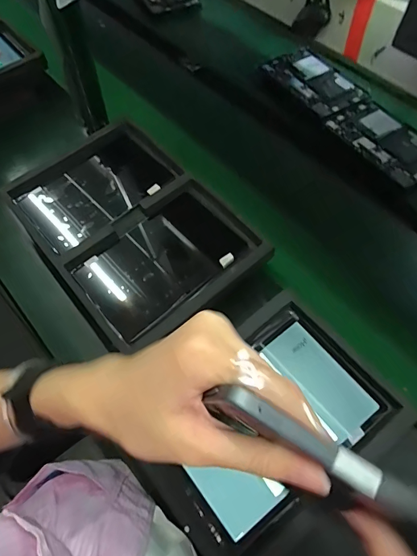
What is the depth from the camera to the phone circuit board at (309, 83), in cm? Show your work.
Edges: (261, 66), (370, 101)
Actual size across the view: about 29.8 cm
Size in the image = sqrt((370 - 261)^2 + (101 - 66)^2) = 114 px
Focal length: about 370 px
Distance = focal length * actual size / size in the image = 370 * 29.8 / 114 = 96.7 cm
